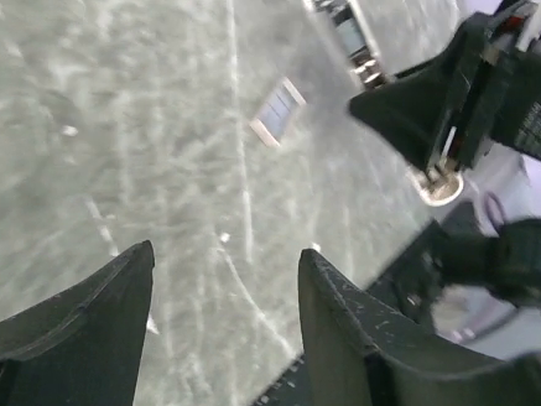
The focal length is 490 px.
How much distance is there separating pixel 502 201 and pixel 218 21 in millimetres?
526

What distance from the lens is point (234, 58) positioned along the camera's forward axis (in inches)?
15.49

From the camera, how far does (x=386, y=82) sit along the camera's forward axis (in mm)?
344

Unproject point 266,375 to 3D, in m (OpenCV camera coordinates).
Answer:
(-0.004, 0.145, 0.408)

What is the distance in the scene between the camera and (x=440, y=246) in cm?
57.4

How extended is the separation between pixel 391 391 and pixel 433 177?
0.955 feet

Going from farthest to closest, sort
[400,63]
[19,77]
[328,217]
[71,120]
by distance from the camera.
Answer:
[400,63], [328,217], [71,120], [19,77]

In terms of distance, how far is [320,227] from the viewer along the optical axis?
458mm

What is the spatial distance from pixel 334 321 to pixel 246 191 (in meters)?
0.31

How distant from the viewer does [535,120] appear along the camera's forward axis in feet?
0.91

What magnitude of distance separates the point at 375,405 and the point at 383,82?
12.05 inches

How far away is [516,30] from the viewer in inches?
10.43

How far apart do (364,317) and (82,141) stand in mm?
263

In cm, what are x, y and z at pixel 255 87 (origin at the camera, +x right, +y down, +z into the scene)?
(-1.3, -9.8, 40.8)

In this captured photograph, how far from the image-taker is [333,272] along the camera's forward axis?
120mm

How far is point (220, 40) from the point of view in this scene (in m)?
0.39

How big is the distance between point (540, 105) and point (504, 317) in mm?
531

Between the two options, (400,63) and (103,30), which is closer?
(103,30)

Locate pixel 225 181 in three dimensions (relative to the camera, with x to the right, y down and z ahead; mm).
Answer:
(-36, -17, 384)

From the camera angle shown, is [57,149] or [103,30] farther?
[103,30]

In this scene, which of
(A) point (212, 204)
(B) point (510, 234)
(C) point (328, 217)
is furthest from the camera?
(B) point (510, 234)

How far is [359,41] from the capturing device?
0.32m

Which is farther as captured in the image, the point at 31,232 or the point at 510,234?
the point at 510,234
